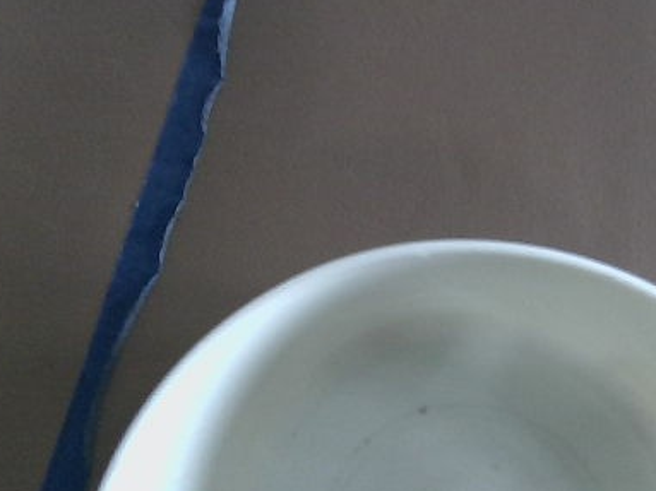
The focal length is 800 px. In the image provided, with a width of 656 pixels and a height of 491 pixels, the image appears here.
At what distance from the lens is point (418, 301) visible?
15.8 cm

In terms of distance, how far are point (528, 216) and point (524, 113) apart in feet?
0.07

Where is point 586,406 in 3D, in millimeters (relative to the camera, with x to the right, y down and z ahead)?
(52, 33, 158)

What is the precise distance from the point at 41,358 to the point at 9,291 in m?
0.02

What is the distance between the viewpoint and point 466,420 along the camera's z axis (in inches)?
6.45

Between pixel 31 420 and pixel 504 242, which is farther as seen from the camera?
pixel 31 420

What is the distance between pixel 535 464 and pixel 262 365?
5.9 cm

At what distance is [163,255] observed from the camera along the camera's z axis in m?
0.18

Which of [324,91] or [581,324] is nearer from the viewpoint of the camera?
[581,324]

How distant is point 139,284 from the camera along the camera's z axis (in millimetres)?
179

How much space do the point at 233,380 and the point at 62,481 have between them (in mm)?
52

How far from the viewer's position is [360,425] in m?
0.17

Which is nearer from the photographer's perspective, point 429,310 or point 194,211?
point 429,310

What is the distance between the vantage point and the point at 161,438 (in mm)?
150

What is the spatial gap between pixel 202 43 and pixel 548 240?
0.290 feet

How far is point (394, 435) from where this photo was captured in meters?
0.17

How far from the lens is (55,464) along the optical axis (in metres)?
0.18

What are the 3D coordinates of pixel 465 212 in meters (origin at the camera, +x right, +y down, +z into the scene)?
(0.029, -0.007, 0.169)

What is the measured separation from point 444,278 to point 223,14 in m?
0.08

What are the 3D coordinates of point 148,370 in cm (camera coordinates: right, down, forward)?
(-3.9, 2.7, 17.7)

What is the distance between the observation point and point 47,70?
188 mm
